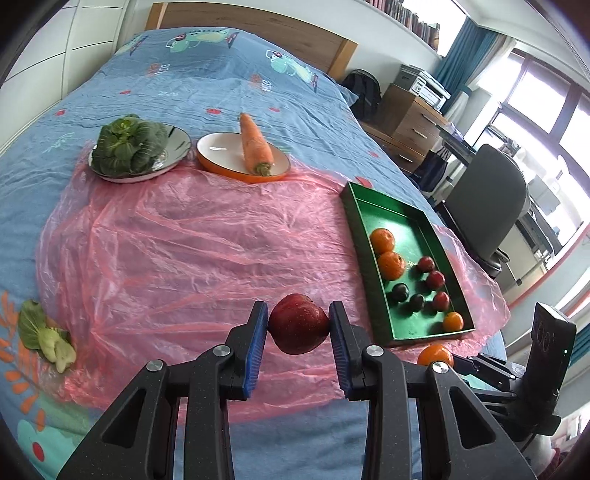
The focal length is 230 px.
Teleop here, how wide is the dark red fruit at 298,323 so I can set the jaws? Reply in plain English.
Something like 3.0 cm.

How far are the pink plastic sheet at 192,251 and the chair at 486,206 from each other? Reply in plain English.
110.4 cm

Distance from the dark red fruit at 298,323 to the carrot at 254,147? Reply in plain English.
Best guess: 32.6 cm.

Can you tell how far the pink plastic sheet at 192,251 is from the camera? Reply in plain English.
It's about 23.0 cm away.

